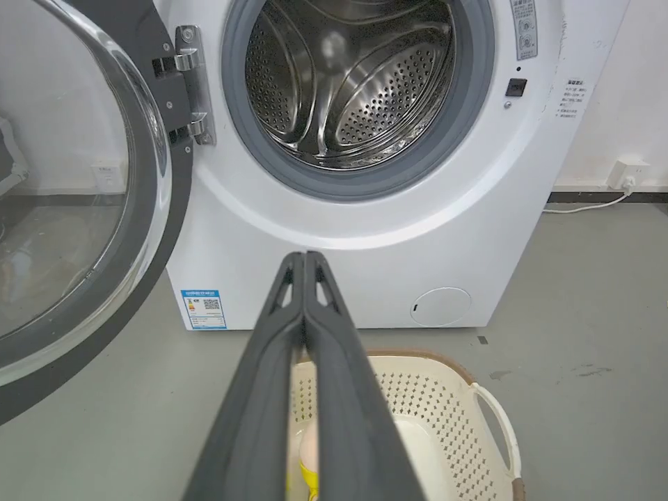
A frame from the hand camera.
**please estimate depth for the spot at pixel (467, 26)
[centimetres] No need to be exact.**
39 cm.

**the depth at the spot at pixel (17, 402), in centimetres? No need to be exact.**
29 cm.

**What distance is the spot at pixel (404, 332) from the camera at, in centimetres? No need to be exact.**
72 cm.

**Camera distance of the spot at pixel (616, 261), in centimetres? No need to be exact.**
94 cm.

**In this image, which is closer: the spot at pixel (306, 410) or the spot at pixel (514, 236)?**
The spot at pixel (306, 410).

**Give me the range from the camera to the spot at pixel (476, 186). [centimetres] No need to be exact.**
52 cm.

